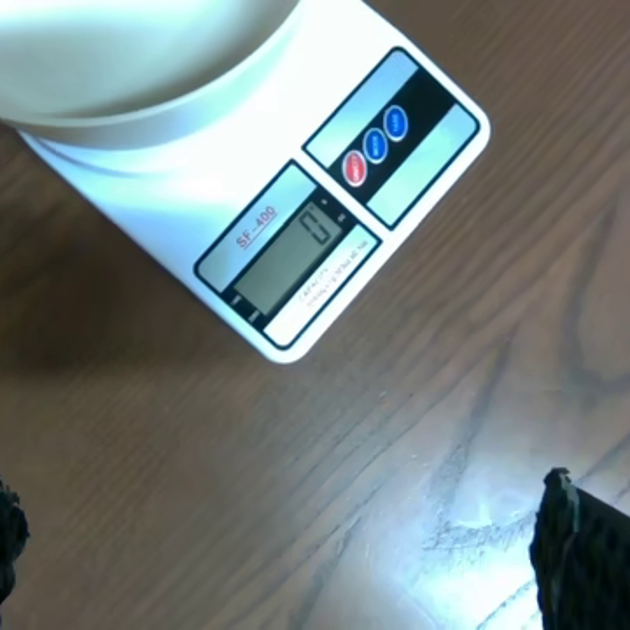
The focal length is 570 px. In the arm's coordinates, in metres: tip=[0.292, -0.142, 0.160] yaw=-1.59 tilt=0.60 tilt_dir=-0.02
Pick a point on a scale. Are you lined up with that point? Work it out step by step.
Scale: at (322, 247)
Spot straight below the gripper: (280, 439)
Error right in the image ≈ 0.018 m
Error up in the image ≈ 0.085 m
Image right, in the arm's axes = (cos(yaw), sin(yaw)) = (cos(-1.59), sin(-1.59)) = (-0.019, -1.000)
Image up, in the arm's axes = (-sin(yaw), cos(yaw)) = (1.000, -0.019)
Move = error right × image right + error up × image up = 0.018 × (-0.019, -1.000) + 0.085 × (1.000, -0.019) = (0.085, -0.020) m
Goal = tip + move = (0.292, -0.142) + (0.085, -0.020) = (0.377, -0.162) m
Length of the move = √(0.085² + (-0.020)²) = 0.087 m
Lined up (within 0.02 m)? 0.087 ≥ 0.02, so no
